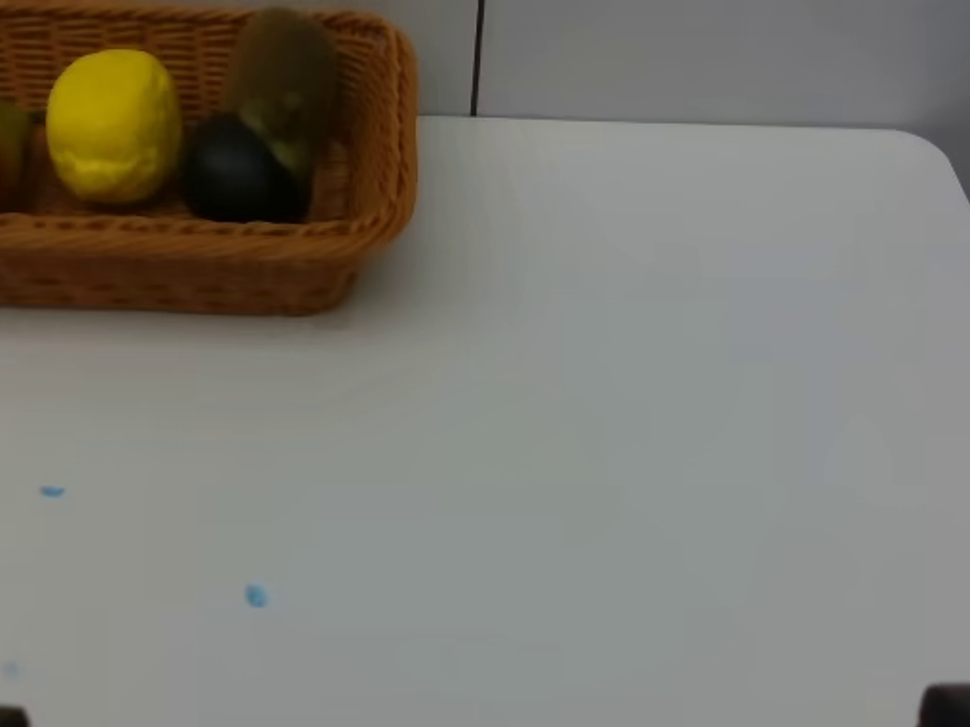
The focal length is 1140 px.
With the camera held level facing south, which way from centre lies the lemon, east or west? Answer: East.
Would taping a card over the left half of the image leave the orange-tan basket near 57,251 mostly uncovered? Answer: No.
